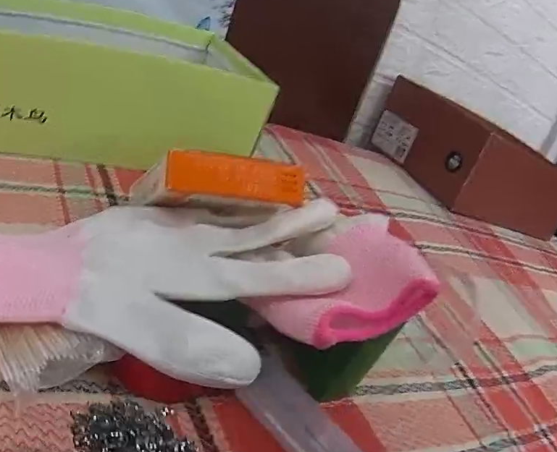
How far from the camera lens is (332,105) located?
67.9cm

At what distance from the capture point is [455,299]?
44.7cm

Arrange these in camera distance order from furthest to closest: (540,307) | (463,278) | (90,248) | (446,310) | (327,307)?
1. (540,307)
2. (463,278)
3. (446,310)
4. (90,248)
5. (327,307)

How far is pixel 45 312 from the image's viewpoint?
0.192m

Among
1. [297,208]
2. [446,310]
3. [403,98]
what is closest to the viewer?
[297,208]

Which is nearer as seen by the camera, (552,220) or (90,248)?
(90,248)

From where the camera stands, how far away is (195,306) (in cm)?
22.3

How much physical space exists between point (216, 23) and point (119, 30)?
12.2cm

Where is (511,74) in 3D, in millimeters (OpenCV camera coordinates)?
(398, -266, 828)

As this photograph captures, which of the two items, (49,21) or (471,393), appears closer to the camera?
(471,393)

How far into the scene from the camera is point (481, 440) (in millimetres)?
287

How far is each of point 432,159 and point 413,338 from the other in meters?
0.357

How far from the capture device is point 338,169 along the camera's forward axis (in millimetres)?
577

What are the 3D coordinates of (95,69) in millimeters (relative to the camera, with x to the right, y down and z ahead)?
(-114, -106, 330)

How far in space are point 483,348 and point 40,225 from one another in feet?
1.077

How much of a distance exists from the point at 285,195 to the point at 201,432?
0.112m

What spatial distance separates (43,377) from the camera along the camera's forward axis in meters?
0.185

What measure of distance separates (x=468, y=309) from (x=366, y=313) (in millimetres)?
283

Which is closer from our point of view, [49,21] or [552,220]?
[49,21]

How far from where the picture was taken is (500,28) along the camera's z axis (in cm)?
76.6

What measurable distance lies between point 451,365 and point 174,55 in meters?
0.368

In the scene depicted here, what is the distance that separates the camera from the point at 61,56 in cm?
31.6

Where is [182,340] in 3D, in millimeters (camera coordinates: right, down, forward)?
(-35, 43, 195)
